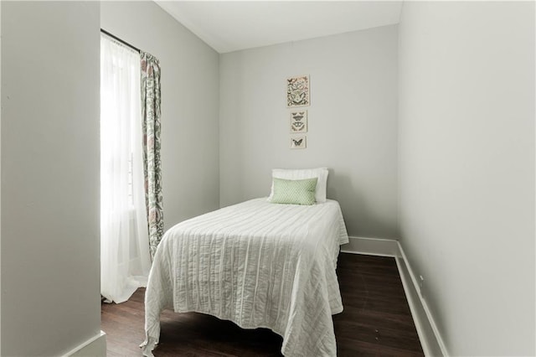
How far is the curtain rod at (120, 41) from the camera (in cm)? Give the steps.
Opposite edges: (100, 29), (140, 51)
Physical size: about 39.7 cm
Apparent size = sqrt((140 - 100)^2 + (51 - 29)^2) = 46 px
Focal length: about 260 px
Depth = focal length * physical size / apparent size = 260 * 39.7 / 46 = 224.4 cm
